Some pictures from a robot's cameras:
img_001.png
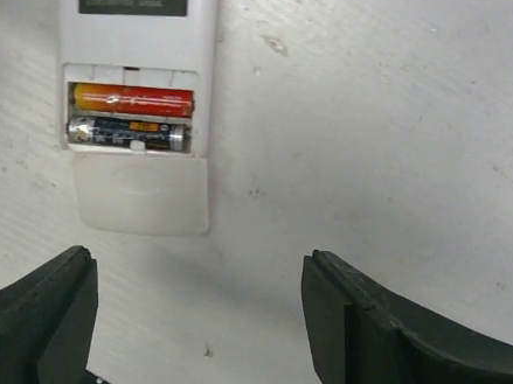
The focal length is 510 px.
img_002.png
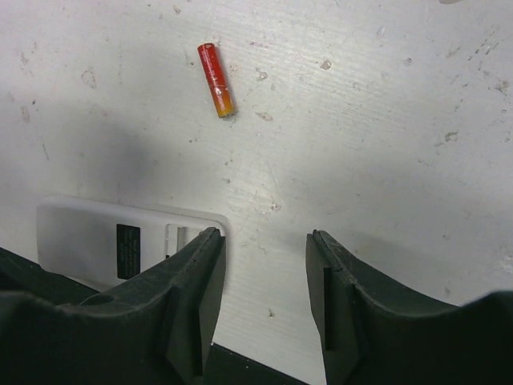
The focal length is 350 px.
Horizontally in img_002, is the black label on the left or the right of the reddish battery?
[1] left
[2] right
1
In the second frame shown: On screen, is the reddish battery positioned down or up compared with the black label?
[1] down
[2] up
2
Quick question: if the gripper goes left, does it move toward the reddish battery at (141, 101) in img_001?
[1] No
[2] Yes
2
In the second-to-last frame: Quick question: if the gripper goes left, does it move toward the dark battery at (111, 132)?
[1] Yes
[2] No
1
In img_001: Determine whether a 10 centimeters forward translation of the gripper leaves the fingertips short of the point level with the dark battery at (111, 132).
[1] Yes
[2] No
2
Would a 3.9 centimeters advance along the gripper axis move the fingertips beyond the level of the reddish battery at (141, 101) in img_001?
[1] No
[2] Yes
1
